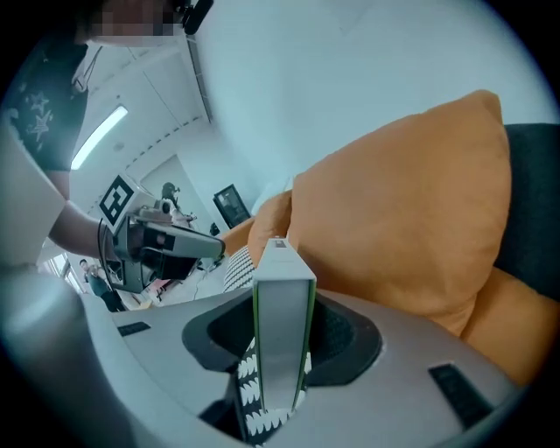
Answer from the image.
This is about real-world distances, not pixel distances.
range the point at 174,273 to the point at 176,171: 3288 mm.
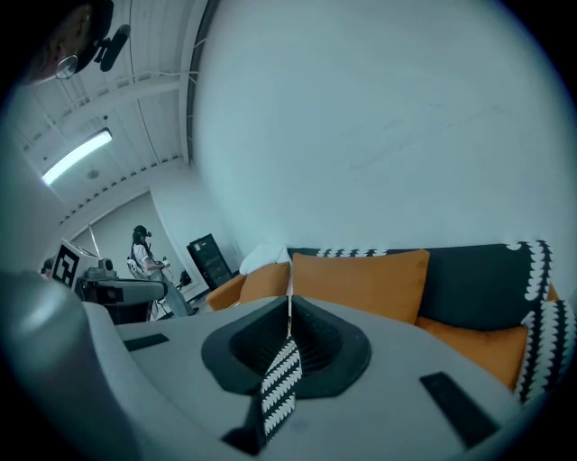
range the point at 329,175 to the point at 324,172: 24 mm.
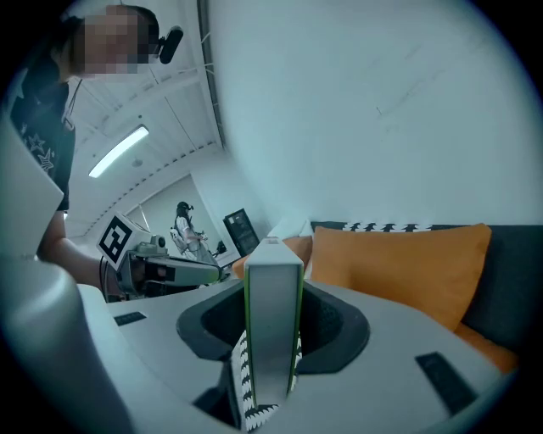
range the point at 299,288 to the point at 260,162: 1329 mm.
